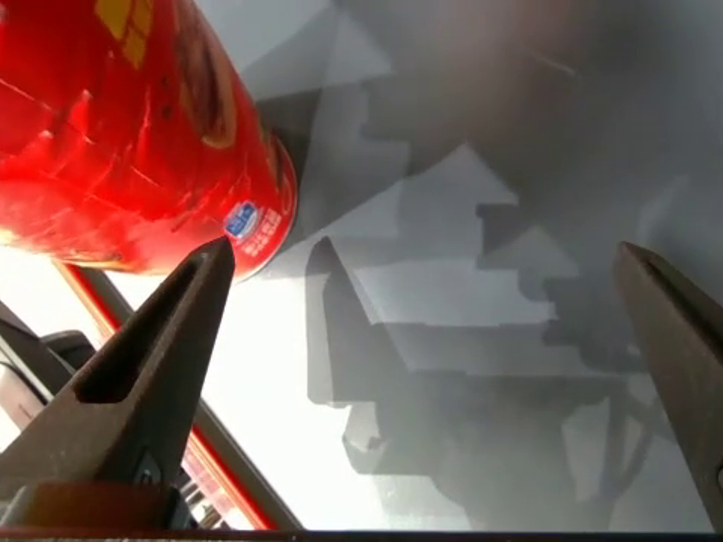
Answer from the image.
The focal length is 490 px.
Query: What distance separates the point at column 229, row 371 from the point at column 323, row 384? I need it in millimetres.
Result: 35 millimetres.
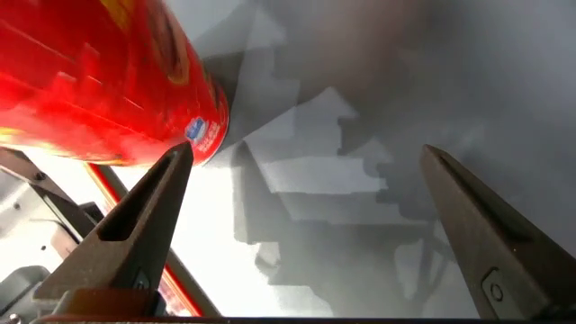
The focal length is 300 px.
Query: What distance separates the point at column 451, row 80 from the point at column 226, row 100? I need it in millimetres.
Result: 145 millimetres.
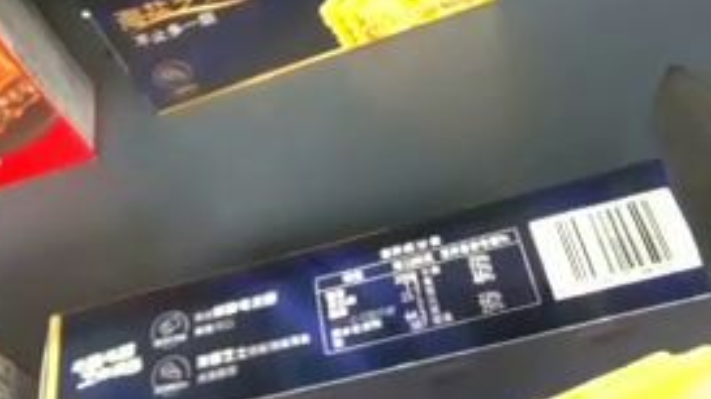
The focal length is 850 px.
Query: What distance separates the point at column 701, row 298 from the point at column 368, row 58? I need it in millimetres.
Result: 222 millimetres.
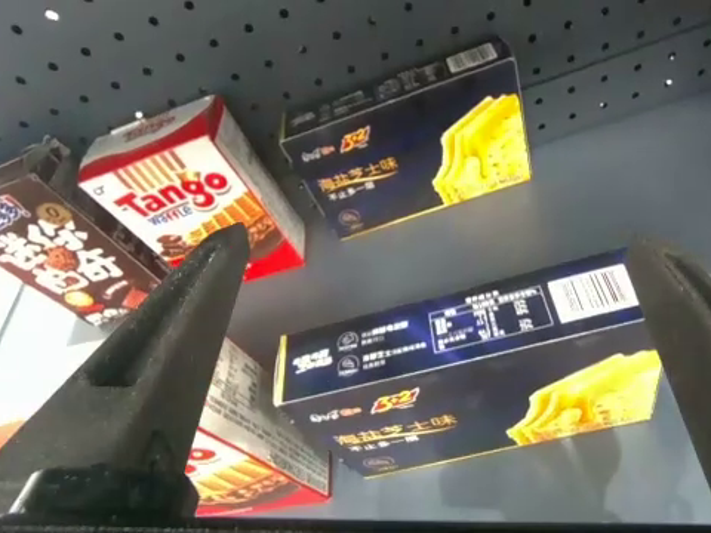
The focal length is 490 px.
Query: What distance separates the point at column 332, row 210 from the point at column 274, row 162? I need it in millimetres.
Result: 61 millimetres.
